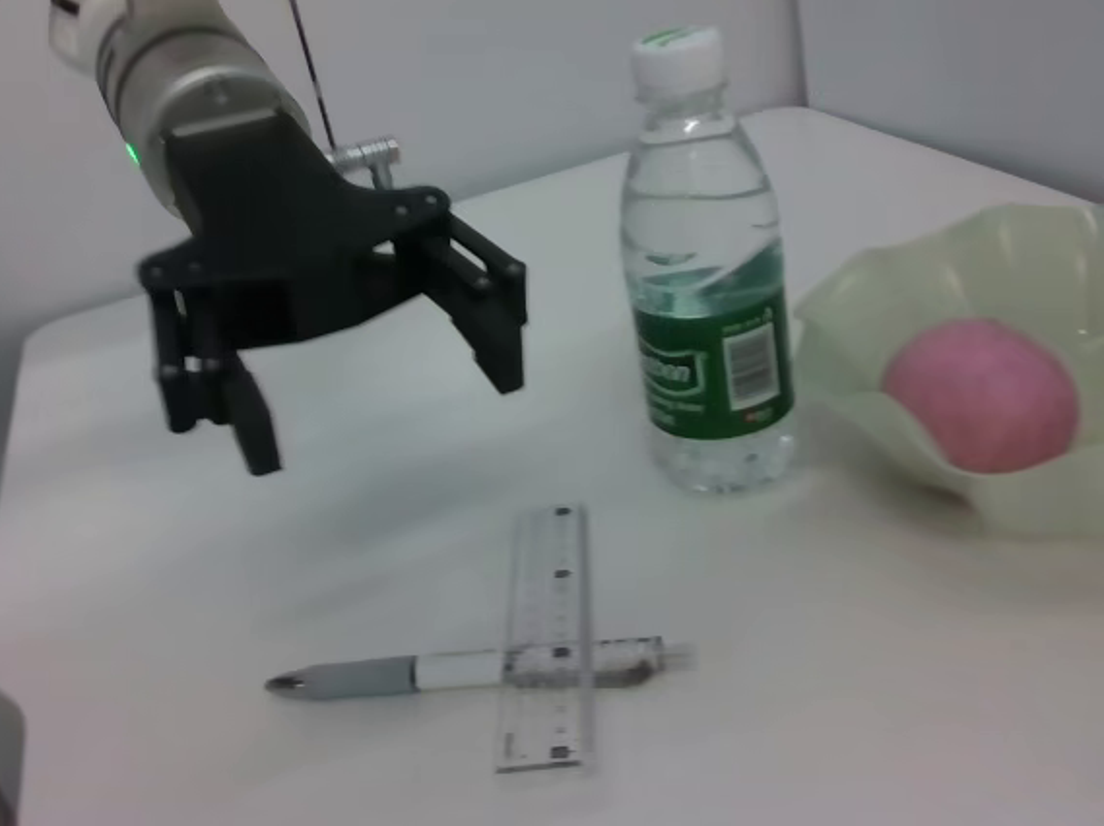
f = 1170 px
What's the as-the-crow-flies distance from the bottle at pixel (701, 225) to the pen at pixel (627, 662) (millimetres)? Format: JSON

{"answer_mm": 155}

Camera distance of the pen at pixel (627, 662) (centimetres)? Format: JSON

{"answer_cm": 38.6}

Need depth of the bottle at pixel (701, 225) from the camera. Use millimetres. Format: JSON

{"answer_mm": 423}

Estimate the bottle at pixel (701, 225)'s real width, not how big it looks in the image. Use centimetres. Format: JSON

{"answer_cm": 5.7}

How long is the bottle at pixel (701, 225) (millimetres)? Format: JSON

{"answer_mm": 178}

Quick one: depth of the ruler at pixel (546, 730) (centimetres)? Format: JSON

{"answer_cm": 37.5}

